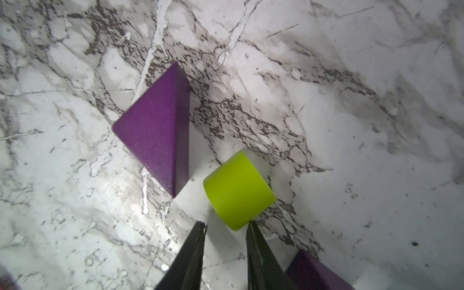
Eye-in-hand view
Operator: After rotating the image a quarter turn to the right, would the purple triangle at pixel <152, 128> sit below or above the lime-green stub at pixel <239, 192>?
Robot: above
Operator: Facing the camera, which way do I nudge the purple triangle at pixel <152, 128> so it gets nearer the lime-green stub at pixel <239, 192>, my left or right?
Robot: left
